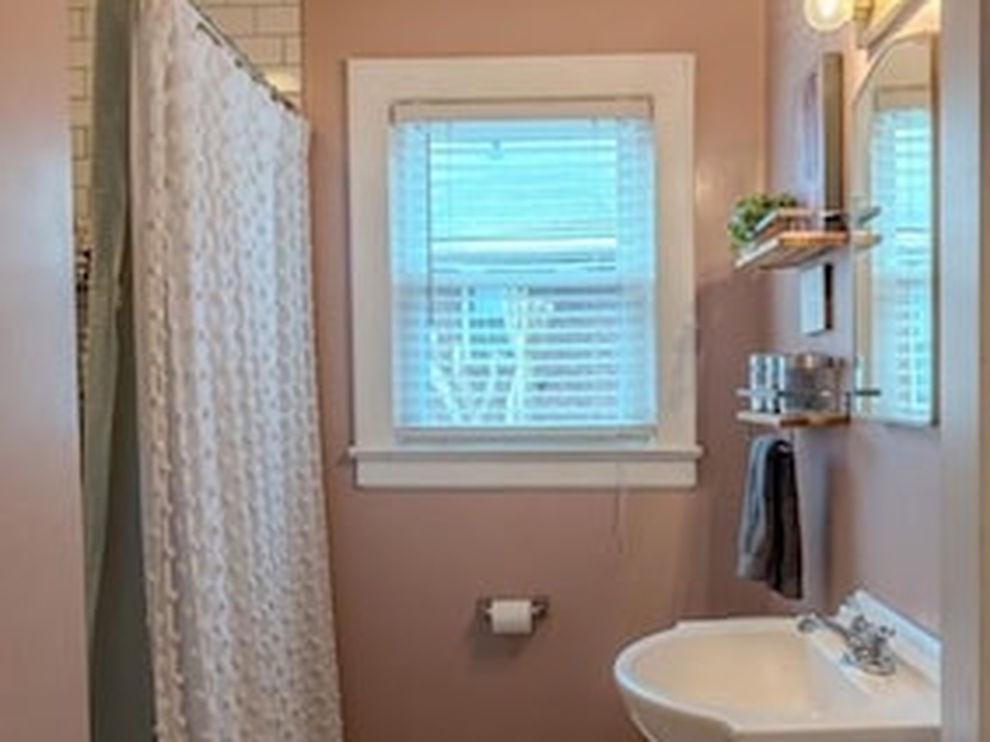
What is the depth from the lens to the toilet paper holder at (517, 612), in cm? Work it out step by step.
Edge pixels: (475, 614), (548, 613)
Physical span across the line of sight ~ 20.0 cm
Span in pixels = sqrt((548 - 475)**2 + (614 - 613)**2) = 73 px
Focal length ~ 1080 px
Distance = focal length * physical span / span in pixels = 1080 * 20.0 / 73 = 295.9 cm
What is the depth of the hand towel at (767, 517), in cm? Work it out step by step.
Edge pixels: (771, 434), (771, 592)
Physical span across the line of sight ~ 35.3 cm
Span in pixels = 592 - 434 = 158 px
Distance = focal length * physical span / span in pixels = 1080 * 35.3 / 158 = 241.3 cm
